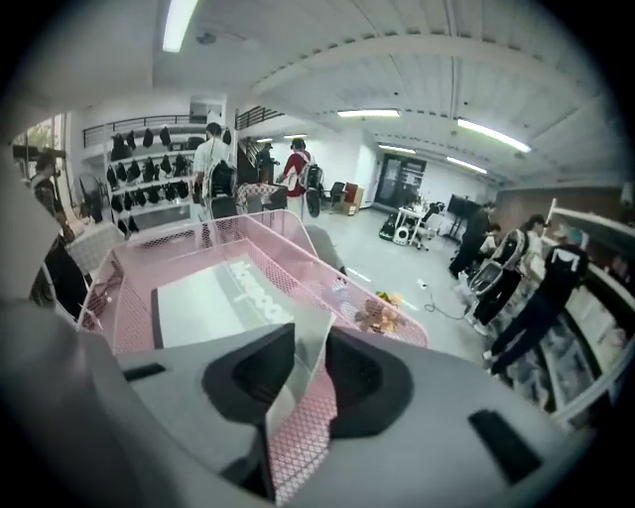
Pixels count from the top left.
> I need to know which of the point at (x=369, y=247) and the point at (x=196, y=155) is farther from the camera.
The point at (x=369, y=247) is further away.
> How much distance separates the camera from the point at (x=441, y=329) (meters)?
Its depth is about 1.30 meters.
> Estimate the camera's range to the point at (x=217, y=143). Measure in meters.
Maybe 1.44 meters.
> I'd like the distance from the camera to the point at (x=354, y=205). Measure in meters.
I'd estimate 4.77 meters.
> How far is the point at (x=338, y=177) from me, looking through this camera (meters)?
Roughly 4.73 meters from the viewpoint.
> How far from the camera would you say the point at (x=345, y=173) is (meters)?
Estimated at 4.55 meters.
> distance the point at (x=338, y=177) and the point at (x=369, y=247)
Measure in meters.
The distance is about 3.06 meters.
